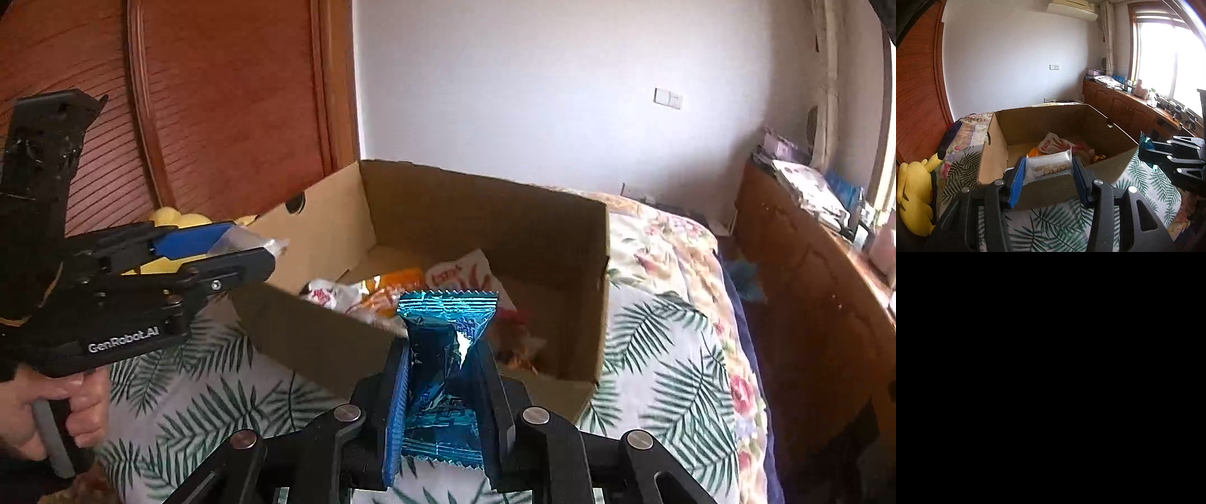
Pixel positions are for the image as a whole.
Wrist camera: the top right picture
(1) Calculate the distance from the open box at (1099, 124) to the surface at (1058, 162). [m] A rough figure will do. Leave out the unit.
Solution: 0.27
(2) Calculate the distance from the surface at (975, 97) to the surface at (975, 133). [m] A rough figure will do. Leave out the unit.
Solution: 1.26
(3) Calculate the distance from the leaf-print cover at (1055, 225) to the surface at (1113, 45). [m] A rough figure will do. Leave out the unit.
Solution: 2.41
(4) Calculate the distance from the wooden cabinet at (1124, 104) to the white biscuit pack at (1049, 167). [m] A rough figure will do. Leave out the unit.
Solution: 1.58
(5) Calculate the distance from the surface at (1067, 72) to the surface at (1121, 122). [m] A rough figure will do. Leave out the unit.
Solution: 1.28
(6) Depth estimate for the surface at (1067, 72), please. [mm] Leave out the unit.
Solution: 1992
